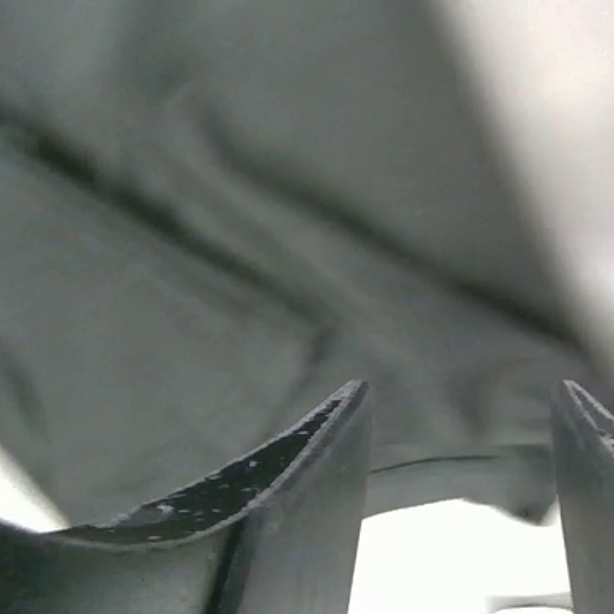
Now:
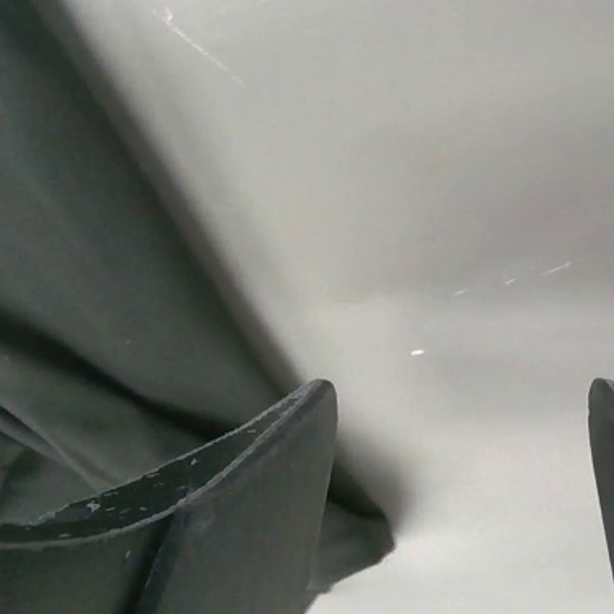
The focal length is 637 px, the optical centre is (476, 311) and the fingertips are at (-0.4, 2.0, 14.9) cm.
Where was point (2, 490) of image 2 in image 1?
[306, 368]
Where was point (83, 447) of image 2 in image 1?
[386, 317]
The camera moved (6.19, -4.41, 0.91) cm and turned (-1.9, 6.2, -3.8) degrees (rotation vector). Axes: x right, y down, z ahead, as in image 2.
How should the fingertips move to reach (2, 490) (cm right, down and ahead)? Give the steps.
Same point in image 1: (306, 368)
Lens distortion: small
Corrected for the turn = (306, 368) rotated by (1.9, -6.2, 3.8) degrees = (227, 334)
Parallax in x = 227 - 2 = 225 px
Pixels from centre = 227 - 476 = -249 px
Depth = (focal length * move right - pixels from centre * move ahead) / parallax = (637 * 6.19 - (-249) * 0.91) / 225 = (3943.03 - (-226.59)) / 225 = 4169.62 / 225 = 18.5 cm
Right of the camera: about -14.0 cm
Down from the camera: about 5.3 cm
From the fingertips = (right, down, depth) - fingertips = (-14.0, 5.3, 18.5) - (-0.4, 2.0, 14.9) = (-13.6, 3.3, 3.6) cm
If I closed now, would that point be between the fingertips? no
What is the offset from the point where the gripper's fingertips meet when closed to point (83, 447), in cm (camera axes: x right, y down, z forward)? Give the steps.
Same point in image 1: (386, 317)
Lens distortion: small
Corrected for the turn = (386, 317) rotated by (1.9, -6.2, 3.8) degrees = (315, 287)
Parallax in x = 315 - 83 = 232 px
Pixels from centre = 315 - 476 = -161 px
Depth = (focal length * move right - pixels from centre * move ahead) / parallax = (637 * 6.19 - (-161) * 0.91) / 232 = (3943.03 - (-146.51)) / 232 = 4089.54 / 232 = 17.6 cm
Right of the camera = (x - centre x) * depth / focal length = (83 - 476) * 17.6 / 637 = -10.9 cm
Down from the camera = (y - centre y) * depth / focal length = (447 - 311) * 17.6 / 637 = 3.8 cm
From the fingertips = (right, down, depth) - fingertips = (-10.9, 3.8, 17.6) - (-0.4, 2.0, 14.9) = (-10.5, 1.8, 2.7) cm
If I closed now, would that point be between the fingertips? no
